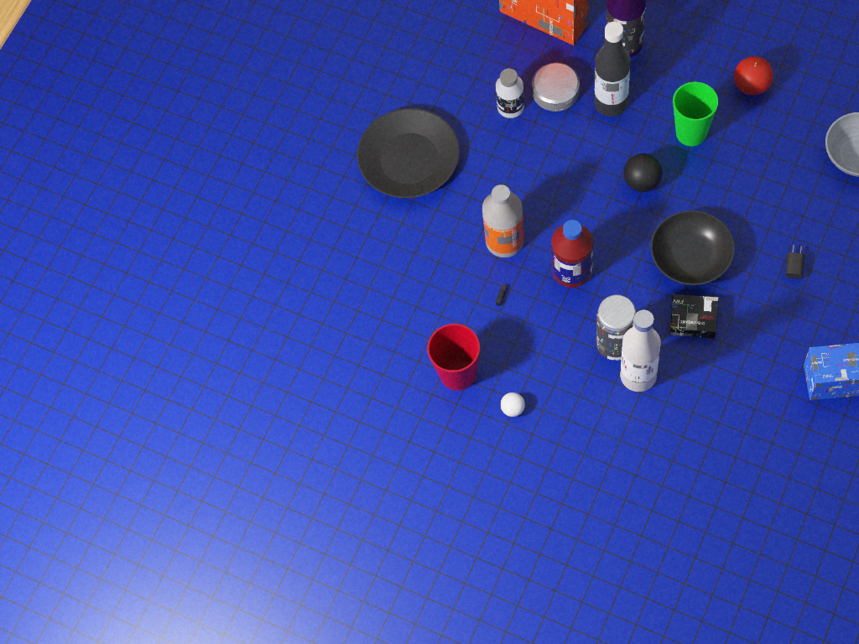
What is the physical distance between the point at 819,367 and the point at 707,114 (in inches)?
20.28

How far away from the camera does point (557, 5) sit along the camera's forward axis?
9.554ft

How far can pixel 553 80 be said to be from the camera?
293.2 centimetres

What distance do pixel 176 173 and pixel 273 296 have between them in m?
0.311

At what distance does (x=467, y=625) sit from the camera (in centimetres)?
258.6

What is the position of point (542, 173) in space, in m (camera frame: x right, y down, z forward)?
(0.198, -0.260, 2.898)

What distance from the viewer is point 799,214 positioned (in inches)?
111.26

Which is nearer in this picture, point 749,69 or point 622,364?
point 622,364

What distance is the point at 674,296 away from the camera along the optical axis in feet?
9.029

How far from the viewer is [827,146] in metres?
2.828

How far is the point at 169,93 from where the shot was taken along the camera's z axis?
3.028 m

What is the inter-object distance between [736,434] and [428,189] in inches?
26.78

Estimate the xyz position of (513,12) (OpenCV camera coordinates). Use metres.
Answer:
(0.154, -0.566, 3.017)

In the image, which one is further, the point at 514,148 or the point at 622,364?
the point at 514,148

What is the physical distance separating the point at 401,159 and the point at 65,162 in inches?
24.09

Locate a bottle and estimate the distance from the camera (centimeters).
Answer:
(509, 94), 288.0 centimeters

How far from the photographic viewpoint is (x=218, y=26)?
3079mm

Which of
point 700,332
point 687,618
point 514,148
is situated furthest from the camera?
point 514,148
